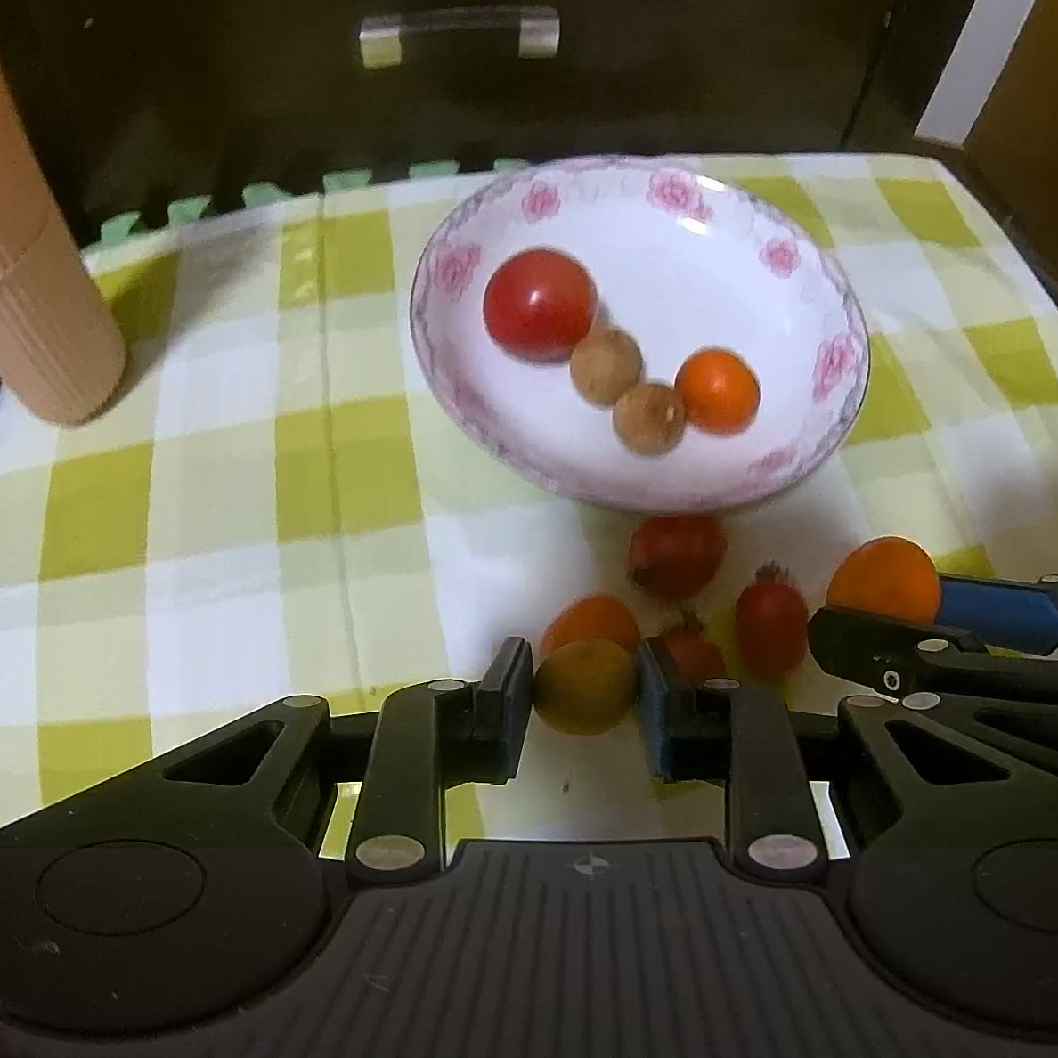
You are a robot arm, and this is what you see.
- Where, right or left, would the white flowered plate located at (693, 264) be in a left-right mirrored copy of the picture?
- left
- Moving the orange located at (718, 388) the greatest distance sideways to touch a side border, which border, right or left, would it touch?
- left
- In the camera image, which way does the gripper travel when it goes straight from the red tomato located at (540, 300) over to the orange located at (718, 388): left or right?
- right
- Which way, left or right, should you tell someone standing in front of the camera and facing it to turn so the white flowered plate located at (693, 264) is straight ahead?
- left
